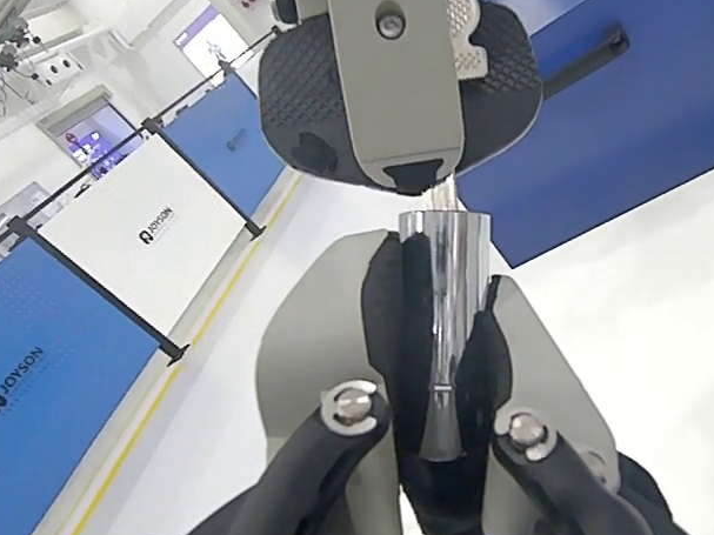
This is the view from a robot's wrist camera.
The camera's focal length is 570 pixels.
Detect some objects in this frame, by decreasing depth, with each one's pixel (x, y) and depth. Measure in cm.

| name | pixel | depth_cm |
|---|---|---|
| blue barrier panel | [220, 133] | 471.6 |
| white barrier panel | [152, 231] | 376.9 |

